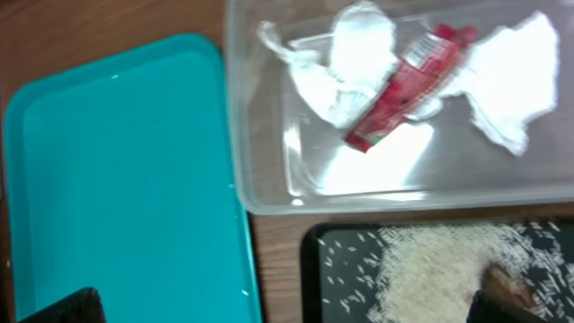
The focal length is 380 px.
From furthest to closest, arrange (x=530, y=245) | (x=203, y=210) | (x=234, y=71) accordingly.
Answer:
(x=203, y=210)
(x=530, y=245)
(x=234, y=71)

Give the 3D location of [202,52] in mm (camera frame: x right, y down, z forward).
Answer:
(-92, -119, 416)

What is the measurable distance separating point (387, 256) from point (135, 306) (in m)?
0.274

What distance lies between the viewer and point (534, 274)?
31.1 centimetres

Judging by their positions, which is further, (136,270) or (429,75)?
(136,270)

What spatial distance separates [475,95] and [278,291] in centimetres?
25.4

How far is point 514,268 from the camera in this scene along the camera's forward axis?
315 mm

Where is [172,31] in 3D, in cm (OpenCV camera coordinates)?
(-13.1, -14.9, 43.6)

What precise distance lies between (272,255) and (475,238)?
18.6 centimetres

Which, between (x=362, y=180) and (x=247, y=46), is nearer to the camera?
(x=247, y=46)

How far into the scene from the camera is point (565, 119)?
0.314 metres

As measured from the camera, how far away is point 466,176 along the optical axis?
1.089 feet

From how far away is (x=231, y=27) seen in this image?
296 mm

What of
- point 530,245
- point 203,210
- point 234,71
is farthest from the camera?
point 203,210

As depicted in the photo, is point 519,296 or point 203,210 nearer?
point 519,296

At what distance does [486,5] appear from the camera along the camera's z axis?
0.337m

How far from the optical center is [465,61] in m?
0.323

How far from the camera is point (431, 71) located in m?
0.327

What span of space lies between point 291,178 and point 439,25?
19.4 cm

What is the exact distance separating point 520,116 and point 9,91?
58.8cm

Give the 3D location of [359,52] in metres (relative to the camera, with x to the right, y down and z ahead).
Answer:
(0.066, -0.100, 0.349)

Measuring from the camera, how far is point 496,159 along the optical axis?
0.326 metres

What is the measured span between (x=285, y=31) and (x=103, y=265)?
0.323 metres
